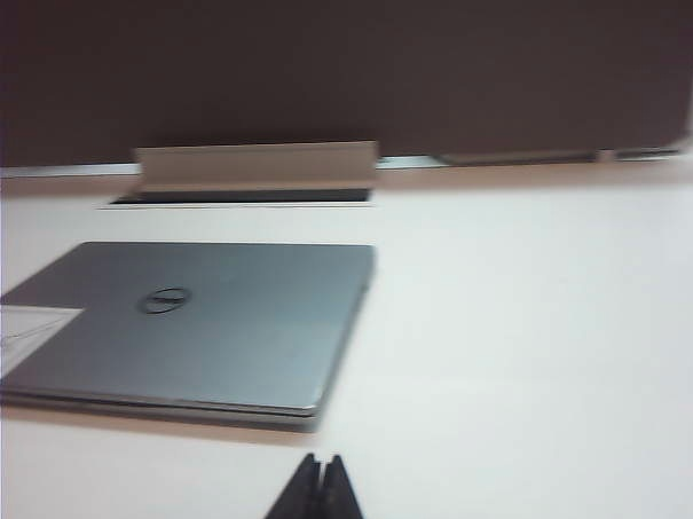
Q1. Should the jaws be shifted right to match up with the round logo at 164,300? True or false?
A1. false

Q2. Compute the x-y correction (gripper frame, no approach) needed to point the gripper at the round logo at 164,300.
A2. left by 6.8 in, then down by 6.6 in

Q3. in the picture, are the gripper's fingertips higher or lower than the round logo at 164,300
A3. lower

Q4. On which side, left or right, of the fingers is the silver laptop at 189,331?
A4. left

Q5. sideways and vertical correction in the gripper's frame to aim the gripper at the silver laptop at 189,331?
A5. left by 5.3 in, then down by 6.4 in

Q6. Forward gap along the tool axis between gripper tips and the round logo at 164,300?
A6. 11.7 in

